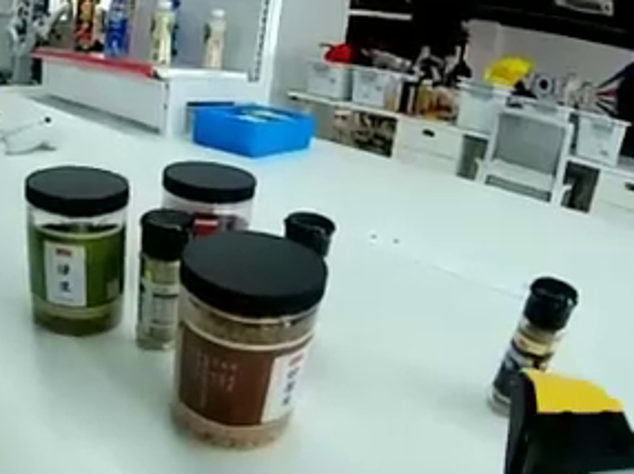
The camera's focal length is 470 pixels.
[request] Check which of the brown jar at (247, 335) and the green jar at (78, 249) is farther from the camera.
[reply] the green jar
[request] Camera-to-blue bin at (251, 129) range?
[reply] The camera is 39.1 inches from the blue bin at (251, 129).
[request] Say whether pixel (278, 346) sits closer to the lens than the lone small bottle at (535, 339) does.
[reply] Yes
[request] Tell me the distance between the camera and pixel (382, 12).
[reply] I'd say 258.6 inches.
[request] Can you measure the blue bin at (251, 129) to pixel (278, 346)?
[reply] They're about 31.9 inches apart.
